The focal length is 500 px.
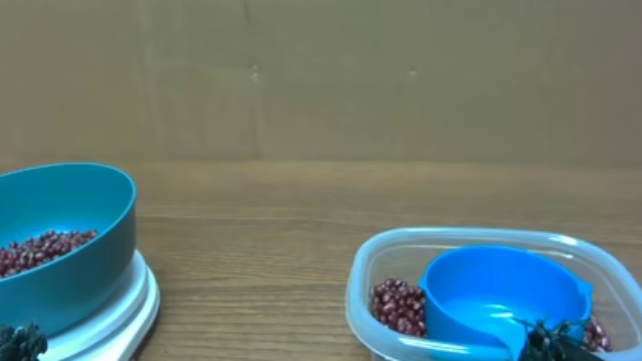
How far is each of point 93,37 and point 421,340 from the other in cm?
56.8

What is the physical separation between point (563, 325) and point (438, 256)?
7.5 cm

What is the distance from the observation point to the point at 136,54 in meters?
0.618

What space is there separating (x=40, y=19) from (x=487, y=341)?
0.648 metres

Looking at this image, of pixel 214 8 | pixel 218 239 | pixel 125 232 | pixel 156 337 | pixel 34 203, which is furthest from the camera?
pixel 214 8

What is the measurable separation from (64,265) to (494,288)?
0.876ft

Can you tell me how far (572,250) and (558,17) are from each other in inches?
12.39

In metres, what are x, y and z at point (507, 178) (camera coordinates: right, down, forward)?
(0.207, -0.002, 0.574)

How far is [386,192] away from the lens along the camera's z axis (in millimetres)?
554

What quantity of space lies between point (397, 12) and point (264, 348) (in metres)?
0.390

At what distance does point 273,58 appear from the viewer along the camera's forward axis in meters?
0.597

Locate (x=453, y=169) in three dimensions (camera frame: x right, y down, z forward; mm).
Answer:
(155, -13, 600)

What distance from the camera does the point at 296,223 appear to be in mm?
503

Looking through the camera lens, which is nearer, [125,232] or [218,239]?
[125,232]

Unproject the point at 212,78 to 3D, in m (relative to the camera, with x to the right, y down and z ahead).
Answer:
(-0.138, -0.130, 0.617)

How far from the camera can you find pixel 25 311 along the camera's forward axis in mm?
273

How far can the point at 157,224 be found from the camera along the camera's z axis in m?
0.509

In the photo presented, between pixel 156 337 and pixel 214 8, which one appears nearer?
pixel 156 337

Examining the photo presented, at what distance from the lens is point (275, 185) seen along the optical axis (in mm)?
585

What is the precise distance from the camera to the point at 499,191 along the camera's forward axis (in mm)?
548

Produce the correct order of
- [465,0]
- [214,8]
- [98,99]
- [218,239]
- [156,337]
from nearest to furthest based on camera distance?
[156,337] → [218,239] → [465,0] → [214,8] → [98,99]

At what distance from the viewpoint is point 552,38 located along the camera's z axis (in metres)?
0.546

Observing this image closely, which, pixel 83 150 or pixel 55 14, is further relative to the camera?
pixel 83 150
